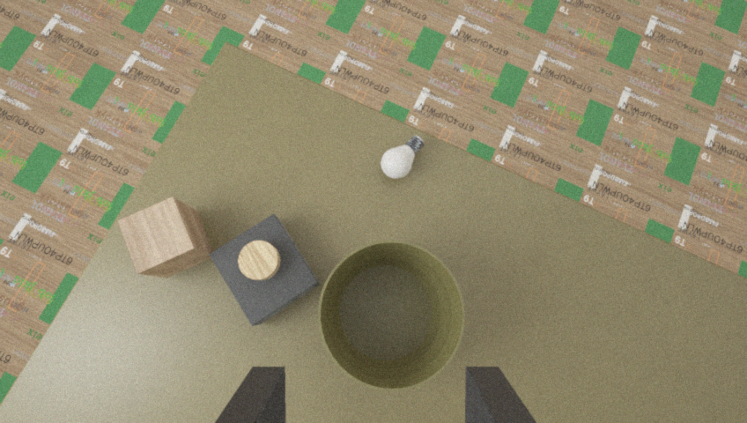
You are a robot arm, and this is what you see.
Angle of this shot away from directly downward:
12 degrees
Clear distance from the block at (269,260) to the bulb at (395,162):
0.10 meters
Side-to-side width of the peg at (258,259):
0.03 meters
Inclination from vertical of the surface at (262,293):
90 degrees
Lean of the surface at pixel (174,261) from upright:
1 degree
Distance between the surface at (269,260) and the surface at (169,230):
0.08 meters
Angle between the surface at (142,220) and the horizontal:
0 degrees
